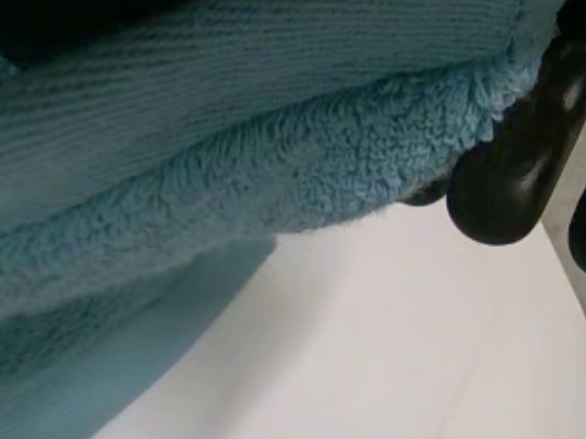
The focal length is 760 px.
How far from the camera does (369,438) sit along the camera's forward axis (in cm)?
25.0

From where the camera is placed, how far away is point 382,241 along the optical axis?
0.30 metres

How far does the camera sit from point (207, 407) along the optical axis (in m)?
0.19

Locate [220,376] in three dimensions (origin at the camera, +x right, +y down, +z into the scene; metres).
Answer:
(-0.019, 0.041, 0.200)

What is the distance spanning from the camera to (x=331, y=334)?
0.818 ft

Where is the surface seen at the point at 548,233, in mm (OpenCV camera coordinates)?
(201, 11, 575)

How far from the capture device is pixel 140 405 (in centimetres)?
17.7

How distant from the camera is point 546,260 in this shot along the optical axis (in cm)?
53.8

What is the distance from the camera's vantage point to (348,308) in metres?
0.26

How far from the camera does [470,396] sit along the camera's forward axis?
1.086 feet

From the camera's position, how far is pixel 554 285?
53.3cm
